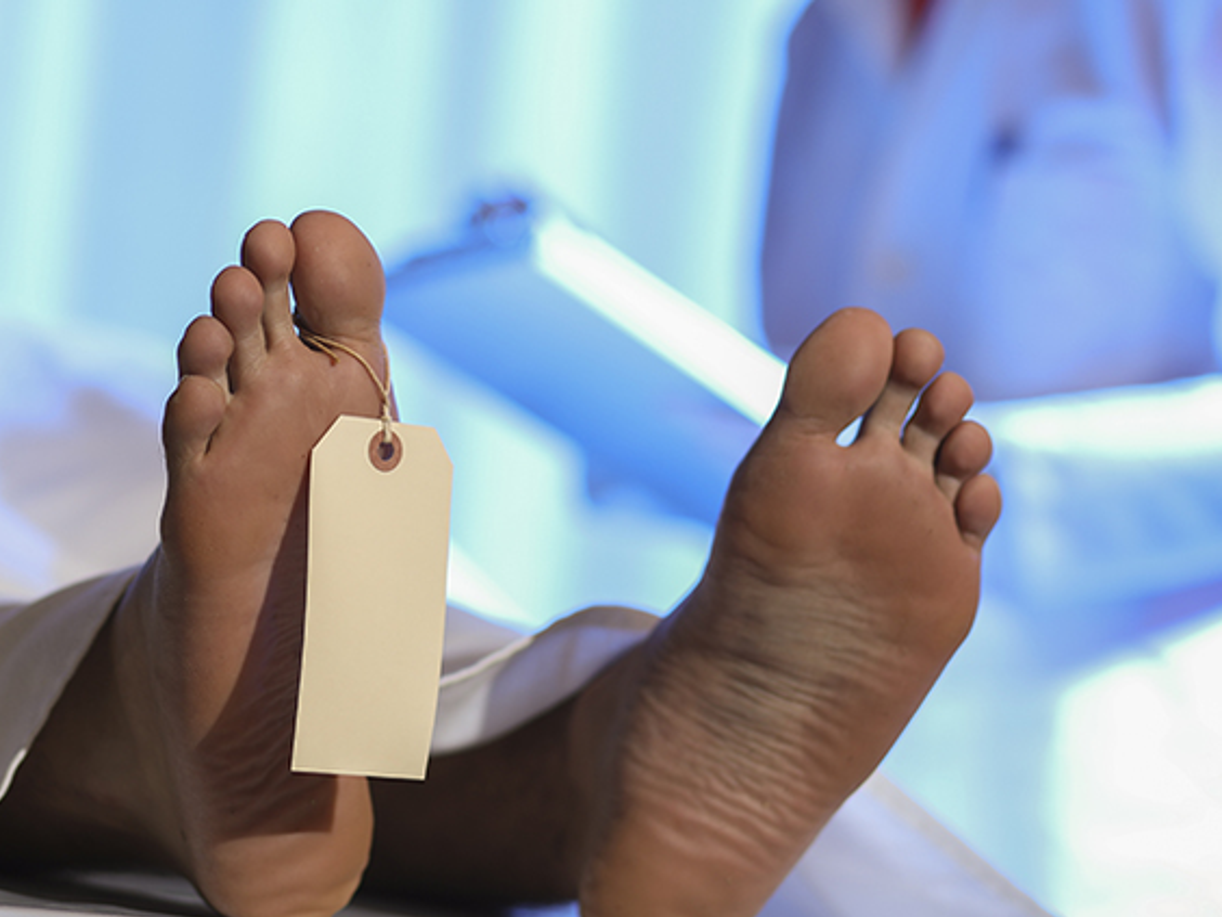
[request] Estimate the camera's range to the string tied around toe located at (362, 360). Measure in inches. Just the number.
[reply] 27.4
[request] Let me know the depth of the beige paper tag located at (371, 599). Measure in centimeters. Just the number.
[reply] 67.4
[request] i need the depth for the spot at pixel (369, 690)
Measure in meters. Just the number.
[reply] 0.673
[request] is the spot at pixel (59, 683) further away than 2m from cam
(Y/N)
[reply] N
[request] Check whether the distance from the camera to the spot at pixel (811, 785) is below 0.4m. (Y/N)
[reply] N
